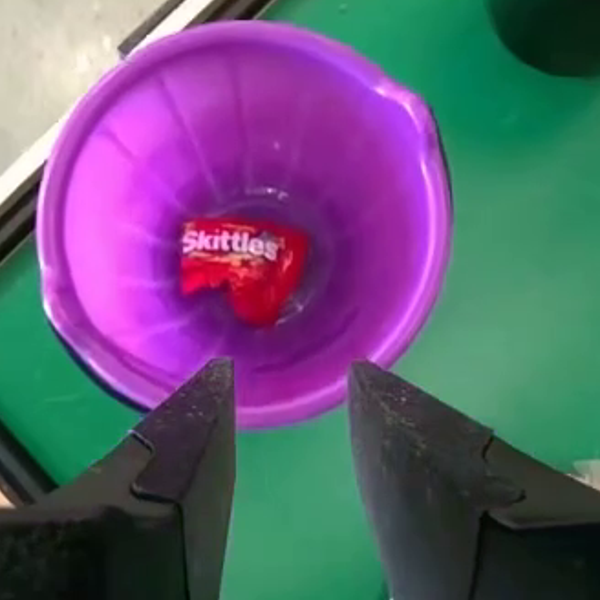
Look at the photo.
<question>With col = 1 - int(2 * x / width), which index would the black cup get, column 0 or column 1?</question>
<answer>column 0</answer>
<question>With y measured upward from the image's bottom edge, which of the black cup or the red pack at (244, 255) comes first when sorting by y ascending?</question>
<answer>the red pack</answer>
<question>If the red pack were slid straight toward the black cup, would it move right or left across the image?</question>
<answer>right</answer>
